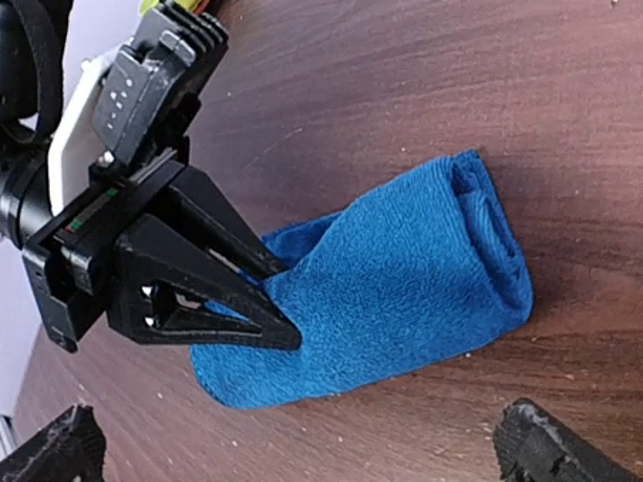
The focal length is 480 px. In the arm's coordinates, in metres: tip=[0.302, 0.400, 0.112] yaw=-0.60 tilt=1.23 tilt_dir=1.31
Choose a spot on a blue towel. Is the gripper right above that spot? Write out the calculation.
Blue towel: at (401, 282)
Where the gripper would land: (487, 448)
Offset right in the picture ≈ 0.002 m
Offset up in the picture ≈ 0.054 m
Picture right, in the arm's axes = (cos(yaw), sin(yaw)) = (cos(-0.60), sin(-0.60)) = (0.825, -0.565)
Picture up, in the arm's axes = (-sin(yaw), cos(yaw)) = (0.565, 0.825)
Move = offset right × picture right + offset up × picture up = 0.002 × (0.825, -0.565) + 0.054 × (0.565, 0.825) = (0.032, 0.043) m
New position = tip + move = (0.302, 0.400) + (0.032, 0.043) = (0.334, 0.443) m
Distance to move = √(0.032² + 0.043²) = 0.054 m
Lined up (within 0.02 m)? 0.054 ≥ 0.02, so no
